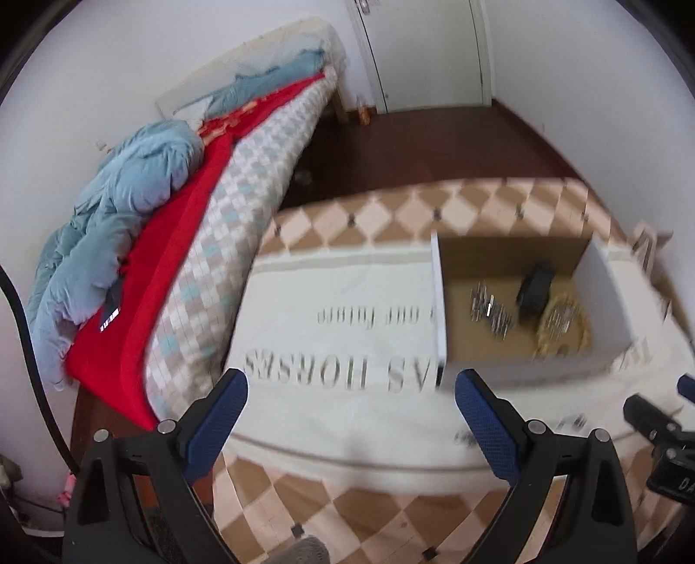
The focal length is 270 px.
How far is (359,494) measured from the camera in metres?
0.181

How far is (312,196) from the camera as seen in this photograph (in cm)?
123.2

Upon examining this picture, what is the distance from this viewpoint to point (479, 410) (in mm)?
84

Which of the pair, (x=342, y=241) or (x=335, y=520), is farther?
(x=342, y=241)

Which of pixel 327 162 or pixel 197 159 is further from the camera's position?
pixel 327 162

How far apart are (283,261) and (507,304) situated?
0.944ft

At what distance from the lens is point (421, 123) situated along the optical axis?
57.82 inches

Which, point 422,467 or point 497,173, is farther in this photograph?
point 497,173

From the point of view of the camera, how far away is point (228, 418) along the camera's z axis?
0.289 feet

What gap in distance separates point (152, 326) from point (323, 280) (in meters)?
0.264

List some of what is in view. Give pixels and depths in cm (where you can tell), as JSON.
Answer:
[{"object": "box", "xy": [521, 369], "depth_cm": 16.1}, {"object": "bed", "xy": [226, 226], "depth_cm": 44.8}, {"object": "white door", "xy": [426, 52]}]

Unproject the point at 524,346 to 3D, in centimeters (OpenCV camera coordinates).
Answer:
(16.9, 5.0, 21.3)

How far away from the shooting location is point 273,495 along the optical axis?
0.633 ft

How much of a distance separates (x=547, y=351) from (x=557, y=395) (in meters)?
0.045

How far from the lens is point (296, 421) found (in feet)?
0.765

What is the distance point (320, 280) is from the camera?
1.062 feet

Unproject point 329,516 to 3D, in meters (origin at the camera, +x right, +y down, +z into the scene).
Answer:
(-0.018, 0.194, 0.174)

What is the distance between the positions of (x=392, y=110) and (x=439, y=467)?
7.207 feet
